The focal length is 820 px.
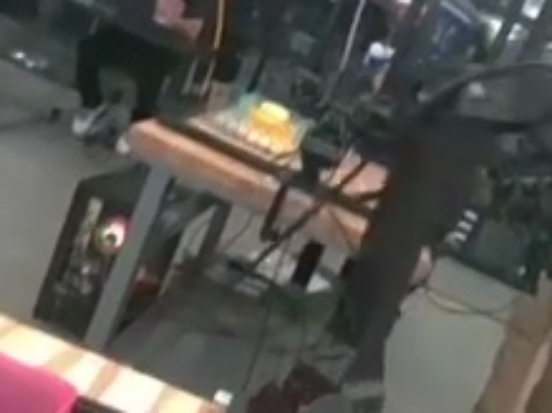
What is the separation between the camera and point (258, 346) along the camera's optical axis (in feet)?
9.269

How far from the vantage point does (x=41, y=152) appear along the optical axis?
4.525 m

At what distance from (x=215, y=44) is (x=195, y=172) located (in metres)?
2.670

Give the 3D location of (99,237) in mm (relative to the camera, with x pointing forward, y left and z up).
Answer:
(2660, 535, -105)

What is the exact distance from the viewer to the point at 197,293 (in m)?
3.037

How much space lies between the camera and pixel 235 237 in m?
3.383

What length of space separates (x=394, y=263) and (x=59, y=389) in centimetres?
29.4

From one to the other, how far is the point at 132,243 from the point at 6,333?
1227 mm

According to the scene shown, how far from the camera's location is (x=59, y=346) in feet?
2.866

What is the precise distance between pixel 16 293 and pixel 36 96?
239.1 centimetres

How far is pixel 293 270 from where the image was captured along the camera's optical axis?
338.3 centimetres

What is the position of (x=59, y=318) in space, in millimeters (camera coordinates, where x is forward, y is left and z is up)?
(2736, 682, -367)

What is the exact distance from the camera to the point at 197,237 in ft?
10.259

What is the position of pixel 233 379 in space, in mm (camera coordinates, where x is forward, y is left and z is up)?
(2533, 125, -535)

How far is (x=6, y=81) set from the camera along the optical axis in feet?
16.725

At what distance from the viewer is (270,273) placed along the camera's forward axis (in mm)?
3382
